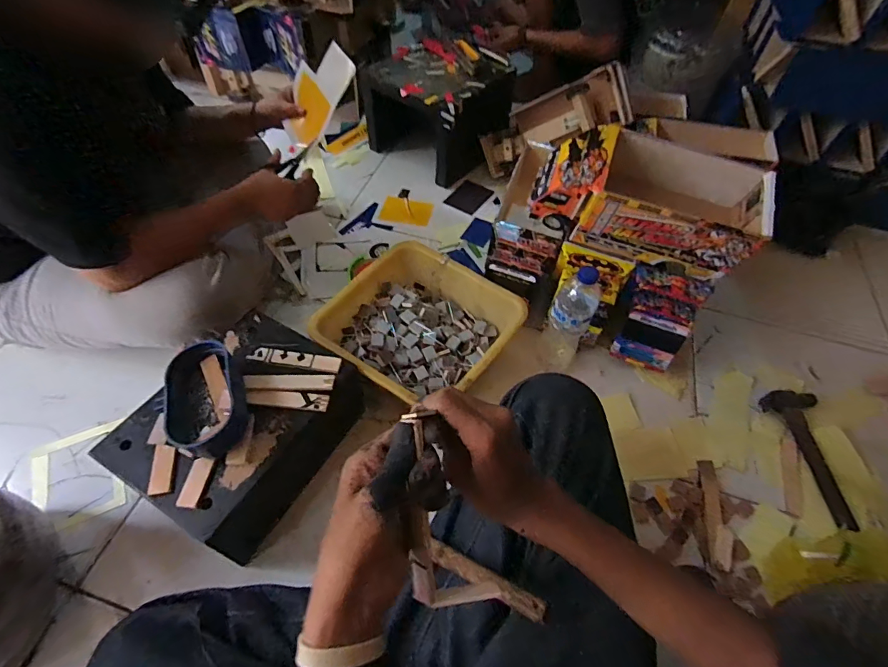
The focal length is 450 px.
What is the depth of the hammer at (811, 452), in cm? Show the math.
Opposite edges: (769, 391), (859, 530)
Actual span across the view ~ 27.6 cm
Apparent span = sqrt((859 - 769)**2 + (530 - 391)**2) = 166 px
Depth = focal length * actual span / apparent span = 450 * 27.6 / 166 = 74.8 cm
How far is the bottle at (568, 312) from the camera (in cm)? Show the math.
Opposite edges: (593, 266), (547, 362)
Actual span across the view ~ 17.6 cm
Apparent span = sqrt((593 - 547)**2 + (362 - 266)**2) = 106 px
Depth = focal length * actual span / apparent span = 450 * 17.6 / 106 = 74.7 cm
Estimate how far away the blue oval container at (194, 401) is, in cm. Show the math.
Opposite edges: (206, 340), (206, 457)
Actual span across the view ~ 14.8 cm
Apparent span = 457 - 340 = 117 px
Depth = focal length * actual span / apparent span = 450 * 14.8 / 117 = 56.9 cm
